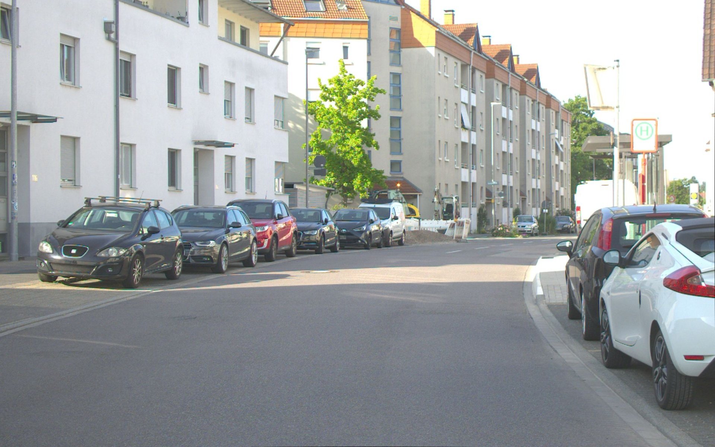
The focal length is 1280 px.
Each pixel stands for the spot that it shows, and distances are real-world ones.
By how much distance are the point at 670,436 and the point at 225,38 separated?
38966mm

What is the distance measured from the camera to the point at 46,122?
33077 mm

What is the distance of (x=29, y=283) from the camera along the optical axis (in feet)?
71.8

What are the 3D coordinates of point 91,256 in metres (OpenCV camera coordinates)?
(-4.46, 0.63, 21.63)

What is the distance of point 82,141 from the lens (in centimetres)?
3534

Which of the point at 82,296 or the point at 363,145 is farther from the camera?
the point at 363,145

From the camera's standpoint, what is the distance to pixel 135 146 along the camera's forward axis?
38880 mm

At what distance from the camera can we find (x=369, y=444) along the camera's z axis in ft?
26.3

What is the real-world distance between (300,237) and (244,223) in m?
6.54

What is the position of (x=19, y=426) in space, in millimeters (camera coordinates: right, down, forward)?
(-2257, 1389, 8596)

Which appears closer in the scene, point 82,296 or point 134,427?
point 134,427

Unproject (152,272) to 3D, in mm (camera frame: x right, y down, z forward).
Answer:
(-3610, 951, 22753)

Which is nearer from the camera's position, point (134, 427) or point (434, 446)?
point (434, 446)

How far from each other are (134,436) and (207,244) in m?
18.8

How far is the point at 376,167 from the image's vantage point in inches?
2865

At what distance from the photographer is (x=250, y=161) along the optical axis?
160 feet

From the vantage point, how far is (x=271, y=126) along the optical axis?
5145 centimetres

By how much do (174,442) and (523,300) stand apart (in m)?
12.3

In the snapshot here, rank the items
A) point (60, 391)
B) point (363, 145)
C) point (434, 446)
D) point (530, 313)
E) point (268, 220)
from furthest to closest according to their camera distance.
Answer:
point (363, 145) → point (268, 220) → point (530, 313) → point (60, 391) → point (434, 446)

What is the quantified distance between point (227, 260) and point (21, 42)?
29.3ft

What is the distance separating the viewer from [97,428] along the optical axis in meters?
8.44

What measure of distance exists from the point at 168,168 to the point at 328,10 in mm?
37313

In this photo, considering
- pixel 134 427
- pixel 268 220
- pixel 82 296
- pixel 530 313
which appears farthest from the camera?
pixel 268 220
